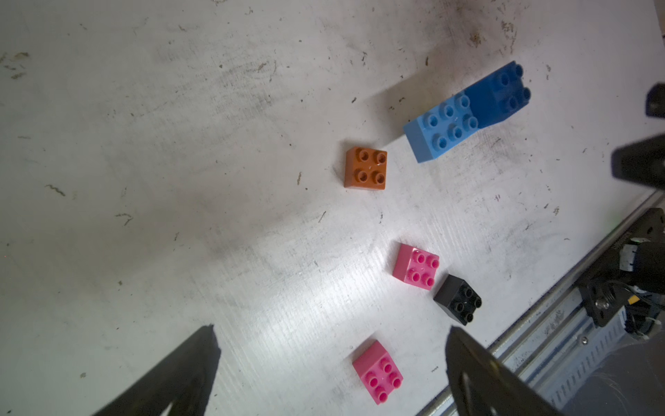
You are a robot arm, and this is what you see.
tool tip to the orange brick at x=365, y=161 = 13 centimetres
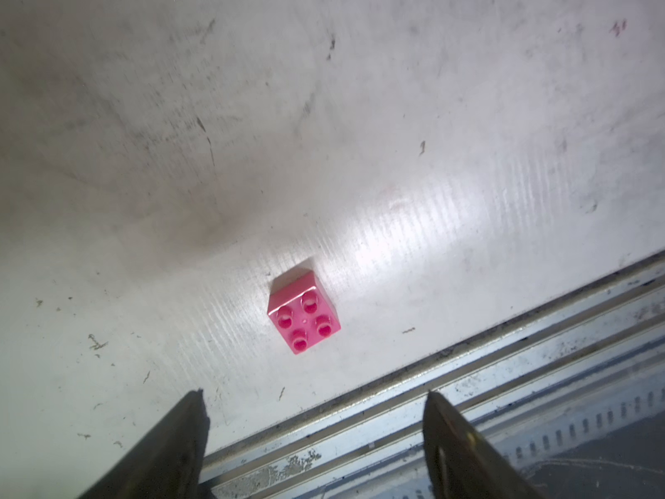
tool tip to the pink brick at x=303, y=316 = 6 centimetres
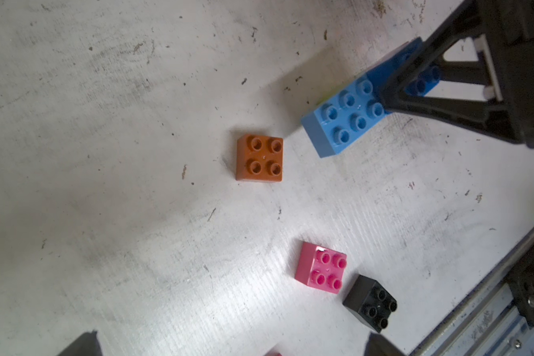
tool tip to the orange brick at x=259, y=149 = 13 centimetres
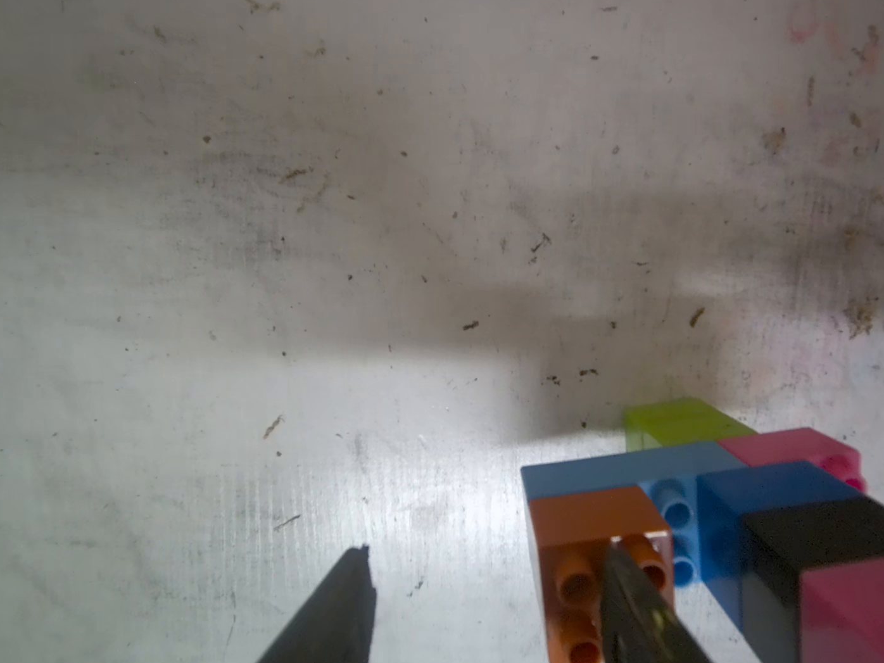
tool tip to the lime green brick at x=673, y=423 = 10 centimetres
